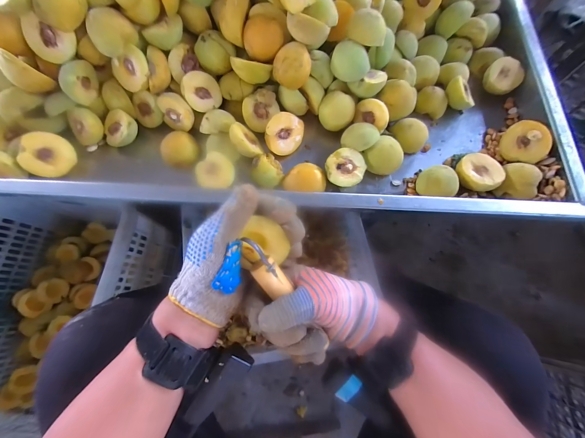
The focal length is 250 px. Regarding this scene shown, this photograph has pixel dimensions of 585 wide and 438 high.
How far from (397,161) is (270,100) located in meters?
0.222

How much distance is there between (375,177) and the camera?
1.339 ft

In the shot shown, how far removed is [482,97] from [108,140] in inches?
26.17

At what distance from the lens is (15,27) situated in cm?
33.3

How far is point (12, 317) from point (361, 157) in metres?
0.919

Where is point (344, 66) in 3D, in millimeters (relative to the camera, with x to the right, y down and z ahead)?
(79, -231, 382)

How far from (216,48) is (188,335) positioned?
0.394 meters

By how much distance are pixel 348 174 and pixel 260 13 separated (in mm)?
261

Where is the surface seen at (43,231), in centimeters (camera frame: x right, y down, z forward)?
(-68.0, 3.5, 69.1)

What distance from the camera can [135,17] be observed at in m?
0.351

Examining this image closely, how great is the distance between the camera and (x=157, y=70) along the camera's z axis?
371mm

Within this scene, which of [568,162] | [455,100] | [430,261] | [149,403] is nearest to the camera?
[149,403]

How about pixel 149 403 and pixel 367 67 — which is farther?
pixel 367 67

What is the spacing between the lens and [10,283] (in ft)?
2.040

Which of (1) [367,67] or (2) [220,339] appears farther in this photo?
(2) [220,339]

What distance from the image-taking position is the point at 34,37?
1.118ft

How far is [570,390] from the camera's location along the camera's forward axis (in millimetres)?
520

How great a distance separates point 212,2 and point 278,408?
0.848 m

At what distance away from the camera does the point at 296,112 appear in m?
0.418

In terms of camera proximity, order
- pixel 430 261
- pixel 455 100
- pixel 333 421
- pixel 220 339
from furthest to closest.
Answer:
1. pixel 430 261
2. pixel 333 421
3. pixel 220 339
4. pixel 455 100

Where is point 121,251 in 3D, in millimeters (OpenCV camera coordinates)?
(-339, 64, 499)

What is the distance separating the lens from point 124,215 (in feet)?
1.630
